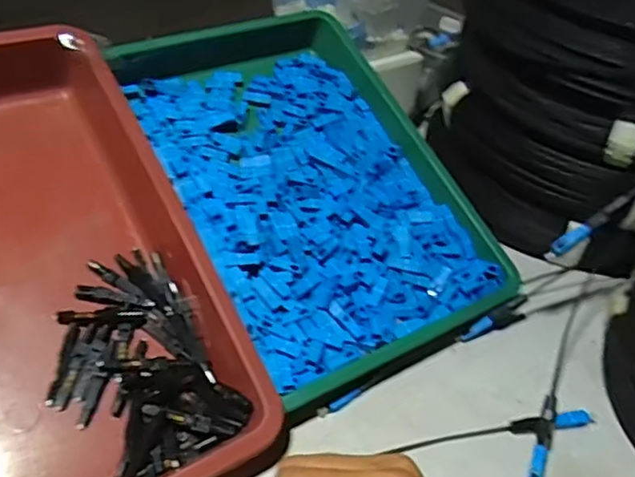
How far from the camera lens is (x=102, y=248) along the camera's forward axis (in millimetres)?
434

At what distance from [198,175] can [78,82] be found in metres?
0.125

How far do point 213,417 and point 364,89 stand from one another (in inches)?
12.72

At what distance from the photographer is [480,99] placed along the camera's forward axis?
545 millimetres

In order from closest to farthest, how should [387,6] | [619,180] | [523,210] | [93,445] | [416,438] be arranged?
[93,445]
[416,438]
[619,180]
[523,210]
[387,6]

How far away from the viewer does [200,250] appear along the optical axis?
411 millimetres

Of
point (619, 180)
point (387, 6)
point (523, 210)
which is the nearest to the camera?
point (619, 180)

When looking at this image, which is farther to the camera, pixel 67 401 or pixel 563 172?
pixel 563 172

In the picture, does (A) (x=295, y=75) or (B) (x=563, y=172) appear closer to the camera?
(B) (x=563, y=172)

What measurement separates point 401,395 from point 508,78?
26.1cm

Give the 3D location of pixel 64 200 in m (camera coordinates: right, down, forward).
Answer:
(-0.187, -0.028, 0.446)

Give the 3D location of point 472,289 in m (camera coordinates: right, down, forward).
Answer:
(0.117, 0.039, 0.481)

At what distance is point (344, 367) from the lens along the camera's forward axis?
422mm

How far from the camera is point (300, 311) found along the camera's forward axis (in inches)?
17.58

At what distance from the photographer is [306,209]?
49.0 centimetres

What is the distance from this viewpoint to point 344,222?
49.5 centimetres

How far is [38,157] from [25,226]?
61 mm

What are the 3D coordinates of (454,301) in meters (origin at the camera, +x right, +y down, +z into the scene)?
(0.102, 0.047, 0.473)

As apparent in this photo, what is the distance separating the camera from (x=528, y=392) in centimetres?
44.2

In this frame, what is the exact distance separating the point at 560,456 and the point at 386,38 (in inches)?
17.69

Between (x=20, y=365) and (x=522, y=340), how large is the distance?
0.361 m

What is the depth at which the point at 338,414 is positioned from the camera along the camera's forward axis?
1.371 ft

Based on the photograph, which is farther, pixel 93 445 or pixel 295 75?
pixel 295 75
